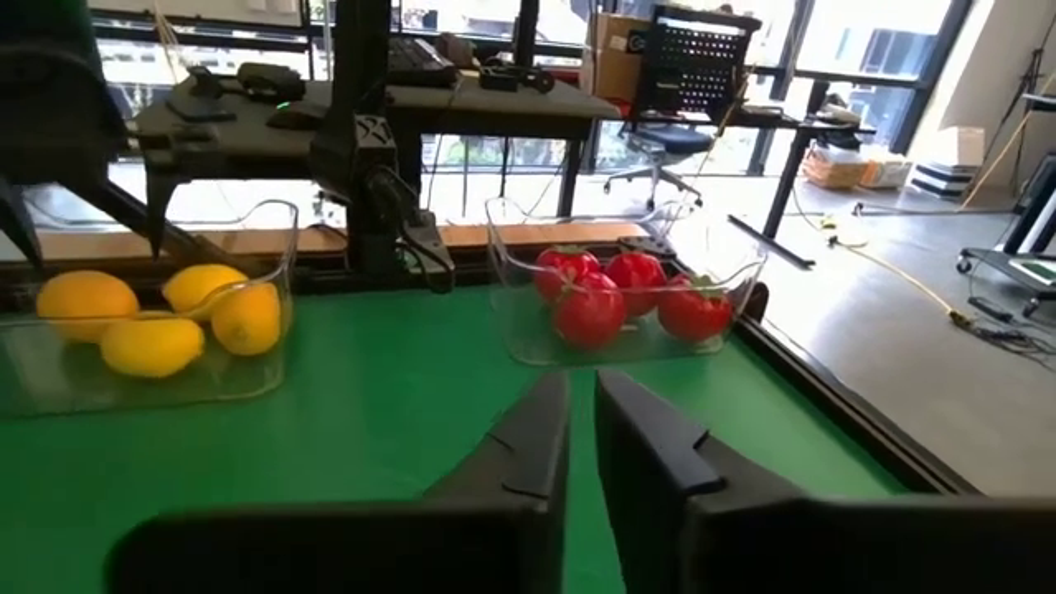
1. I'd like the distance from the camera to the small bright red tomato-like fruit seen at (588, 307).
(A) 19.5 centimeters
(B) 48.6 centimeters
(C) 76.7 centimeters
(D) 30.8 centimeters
(B) 48.6 centimeters
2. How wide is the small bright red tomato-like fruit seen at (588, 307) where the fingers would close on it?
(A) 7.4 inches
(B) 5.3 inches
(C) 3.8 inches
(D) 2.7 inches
(D) 2.7 inches
